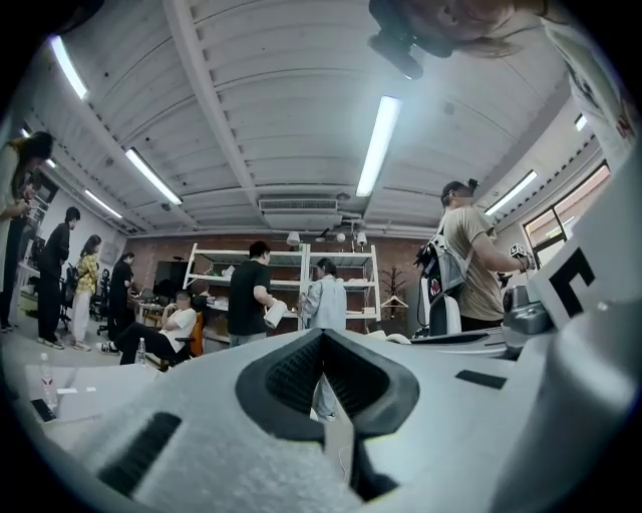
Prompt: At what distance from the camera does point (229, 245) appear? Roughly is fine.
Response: 3.2 m.

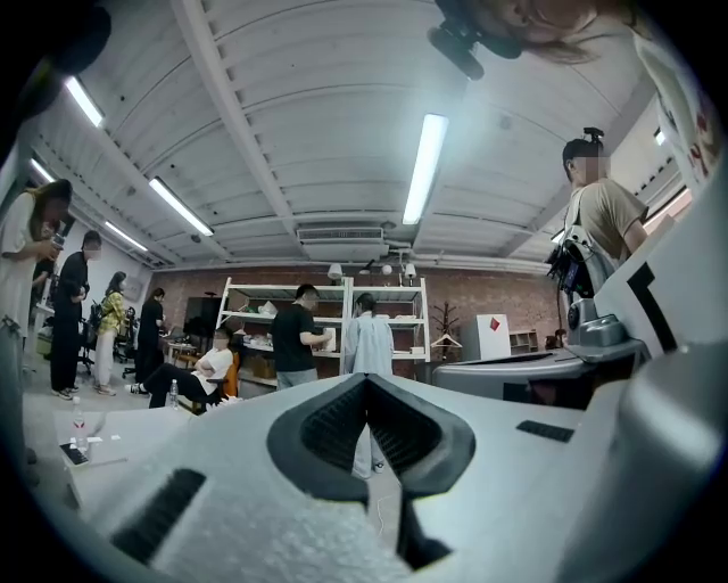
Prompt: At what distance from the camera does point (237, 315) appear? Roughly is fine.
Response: 2.4 m.

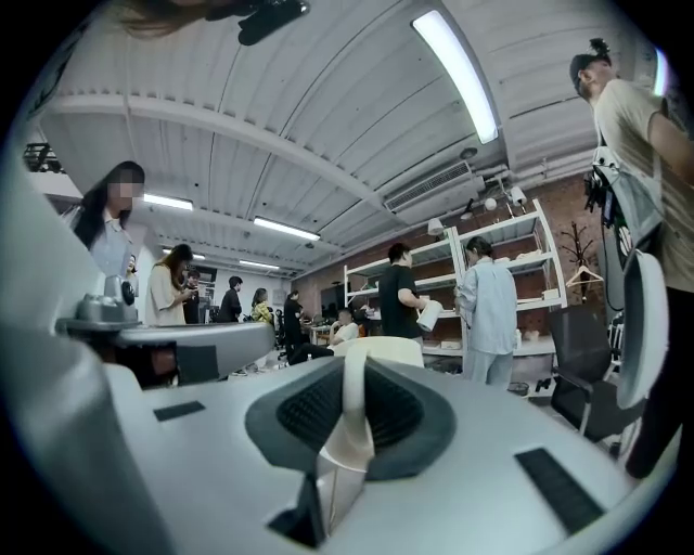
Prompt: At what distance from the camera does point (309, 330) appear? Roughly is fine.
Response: 4.5 m.

